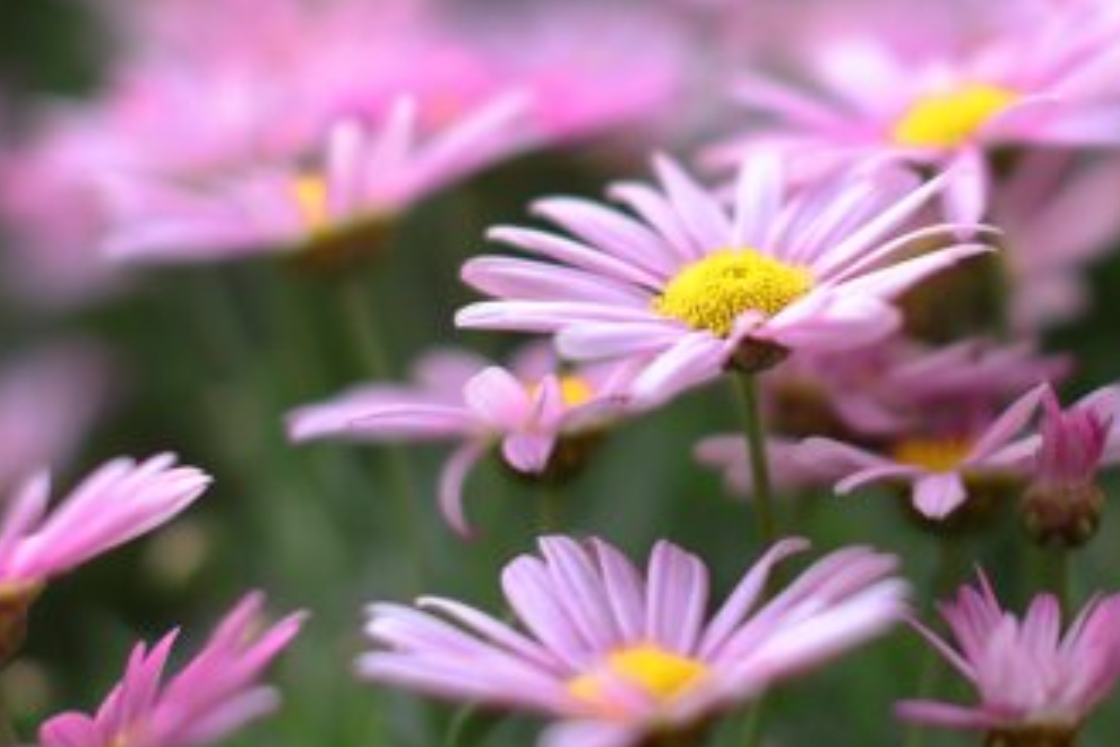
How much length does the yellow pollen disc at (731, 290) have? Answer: roughly 1.4 centimetres
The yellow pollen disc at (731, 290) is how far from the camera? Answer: roughly 35.1 centimetres
